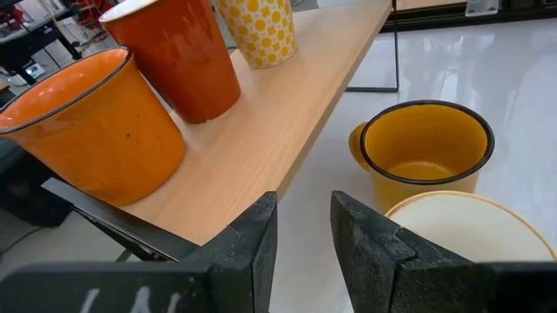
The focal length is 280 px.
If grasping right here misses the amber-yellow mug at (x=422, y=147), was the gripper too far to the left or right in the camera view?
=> left
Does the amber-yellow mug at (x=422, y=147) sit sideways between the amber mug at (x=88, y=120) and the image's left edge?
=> no
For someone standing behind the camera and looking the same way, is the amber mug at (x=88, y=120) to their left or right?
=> left
